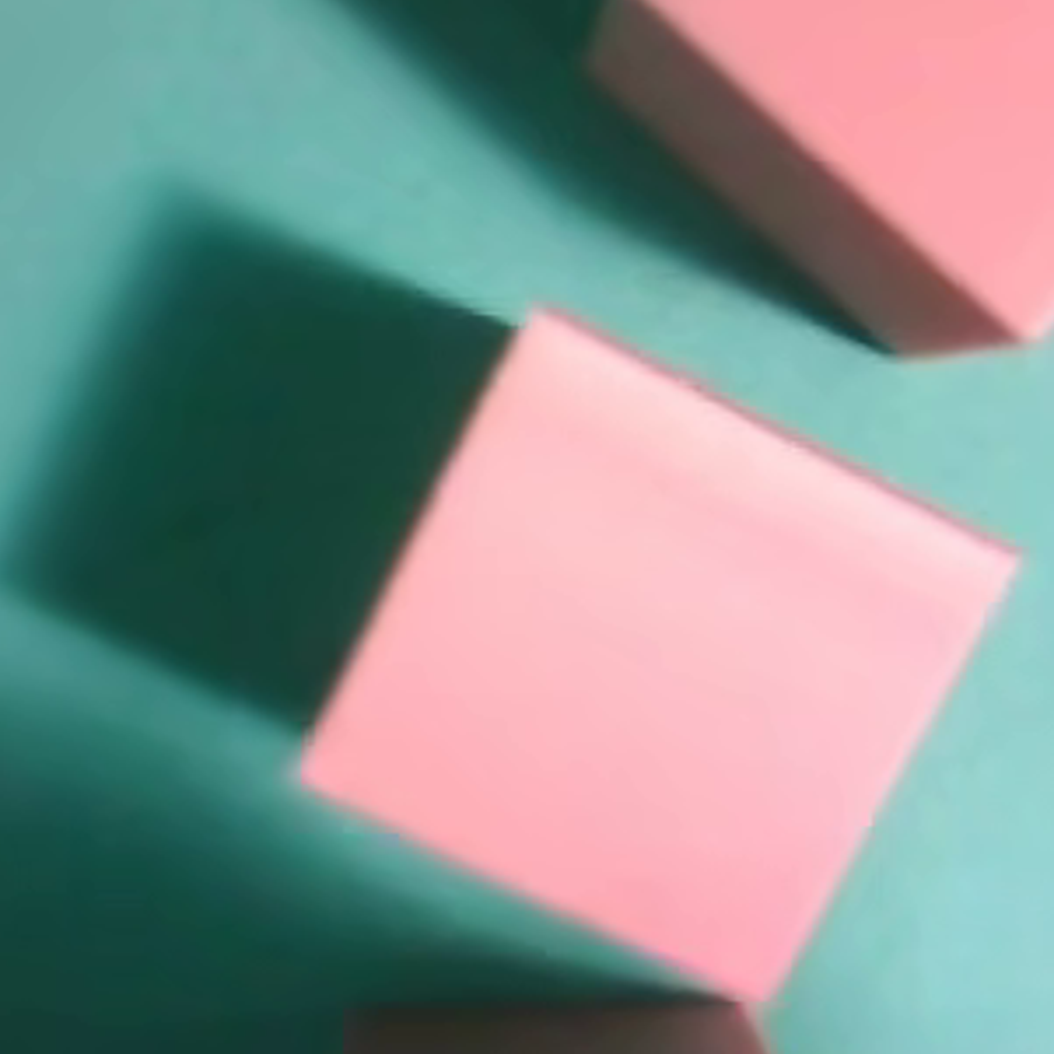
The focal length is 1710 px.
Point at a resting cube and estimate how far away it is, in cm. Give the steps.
Location: (663, 646)
Edge pixels: (412, 541), (887, 787)
Size in the image = sqrt((887 - 412)^2 + (787 - 541)^2) = 535 px
True size: about 3.0 cm
Depth = focal length * true size / size in the image = 1710 * 3.0 / 535 = 9.6 cm
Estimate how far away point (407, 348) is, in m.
0.120
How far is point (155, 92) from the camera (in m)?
0.117
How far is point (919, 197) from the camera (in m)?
0.093
